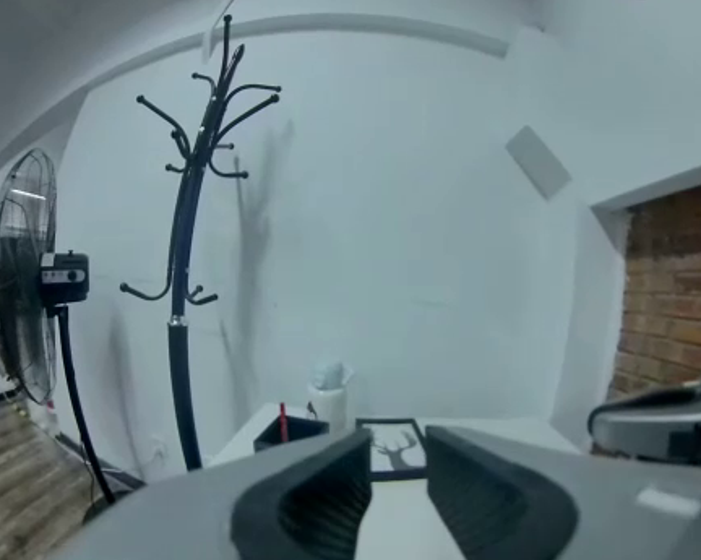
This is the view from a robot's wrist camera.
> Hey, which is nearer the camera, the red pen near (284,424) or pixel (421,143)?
the red pen near (284,424)
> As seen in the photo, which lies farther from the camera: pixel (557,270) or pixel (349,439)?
pixel (557,270)
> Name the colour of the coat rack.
Black
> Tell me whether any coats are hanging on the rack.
No, the rack's hooks are empty.
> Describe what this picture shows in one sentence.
A gripper with two dark fingers points at a white table holding a framed deer picture, a dark box and a white container, with a black coat rack and a standing fan against a white wall.
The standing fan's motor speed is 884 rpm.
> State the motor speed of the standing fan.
884 rpm
